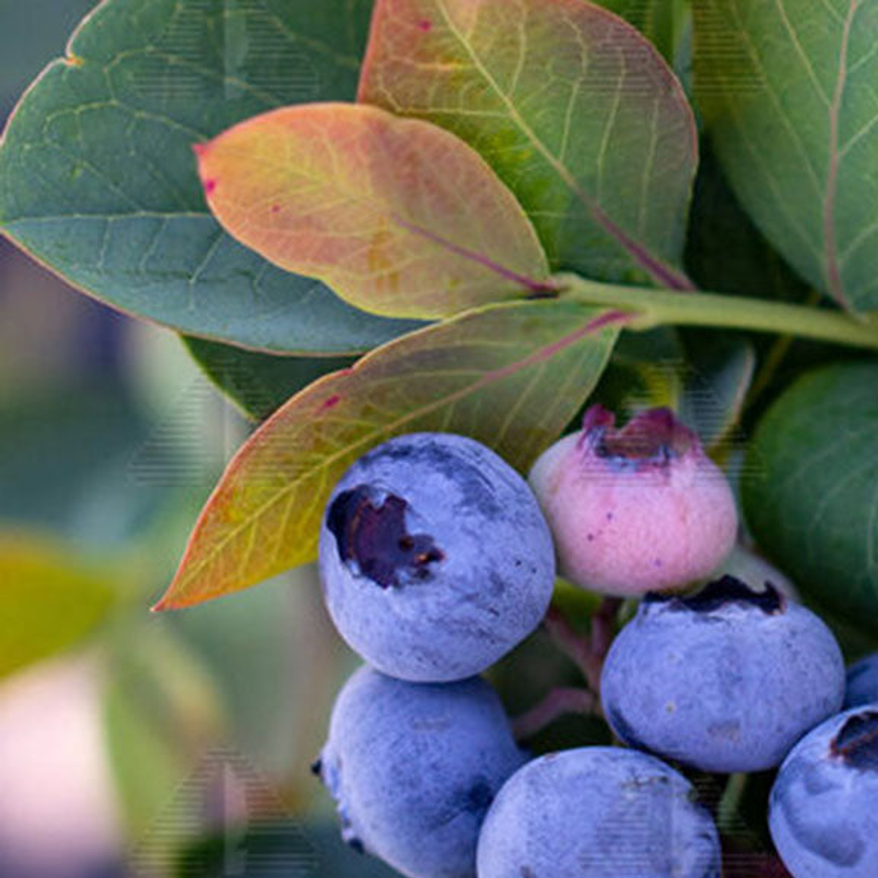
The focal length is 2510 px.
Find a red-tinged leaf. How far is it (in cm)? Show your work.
Position in the image: (390, 400)
Endpoints: (157, 606), (618, 314)
Apparent size = √((618 - 157)² + (606 - 314)²) = 546 px
True size ≈ 3.5 cm
Depth = focal length · true size / apparent size = 2510 · 3.5 / 546 = 16.1 cm
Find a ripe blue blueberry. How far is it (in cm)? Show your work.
Position in the image: (434, 557)
Endpoints: (419, 432), (452, 679)
Apparent size = √((452 - 419)² + (679 - 432)²) = 249 px
True size ≈ 1.5 cm
Depth = focal length · true size / apparent size = 2510 · 1.5 / 249 = 15.1 cm
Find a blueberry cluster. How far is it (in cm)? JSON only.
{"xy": [683, 718], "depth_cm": 15.3}
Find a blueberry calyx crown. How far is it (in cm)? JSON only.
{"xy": [723, 597], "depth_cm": 15.7}
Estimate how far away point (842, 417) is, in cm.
17.5
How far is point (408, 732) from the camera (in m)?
0.160
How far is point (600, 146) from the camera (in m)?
0.164
